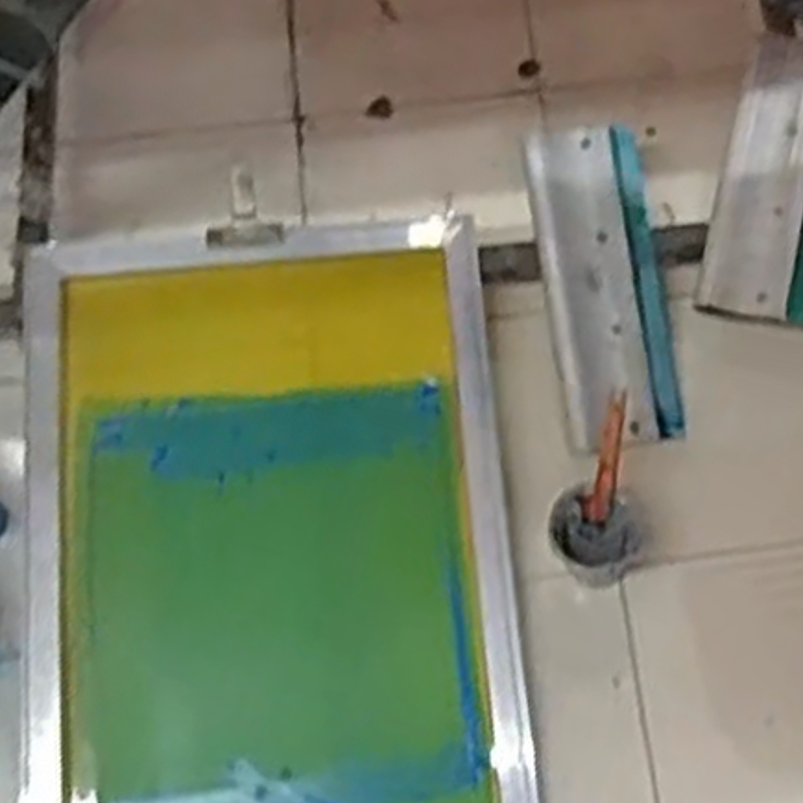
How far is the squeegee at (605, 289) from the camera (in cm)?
143.7
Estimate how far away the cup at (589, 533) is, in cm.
132.2
